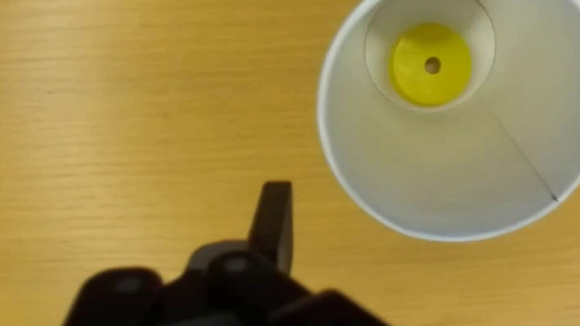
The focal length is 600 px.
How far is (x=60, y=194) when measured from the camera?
1.083ft

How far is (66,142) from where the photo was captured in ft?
1.047

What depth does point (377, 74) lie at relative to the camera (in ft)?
0.929

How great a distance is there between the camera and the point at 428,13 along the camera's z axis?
0.270 m

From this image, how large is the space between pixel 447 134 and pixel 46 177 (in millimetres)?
207

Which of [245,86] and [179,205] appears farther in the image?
[179,205]

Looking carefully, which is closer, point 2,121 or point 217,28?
point 217,28

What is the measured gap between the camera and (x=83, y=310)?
0.105 m

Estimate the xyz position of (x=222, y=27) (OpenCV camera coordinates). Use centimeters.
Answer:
(-3.2, -6.4, 28.7)

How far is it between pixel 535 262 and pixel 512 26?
13.5 cm

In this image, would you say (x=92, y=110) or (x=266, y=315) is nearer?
(x=266, y=315)

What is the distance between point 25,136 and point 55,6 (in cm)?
7.0

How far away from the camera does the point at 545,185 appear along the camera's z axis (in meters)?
0.189

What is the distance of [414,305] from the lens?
1.073 feet

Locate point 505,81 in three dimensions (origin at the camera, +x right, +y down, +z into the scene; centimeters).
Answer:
(9.2, -3.5, 24.8)

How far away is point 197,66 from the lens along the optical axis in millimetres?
295

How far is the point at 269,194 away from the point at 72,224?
0.219 metres

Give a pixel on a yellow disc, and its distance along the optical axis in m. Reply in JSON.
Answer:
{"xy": [433, 88], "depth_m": 0.276}
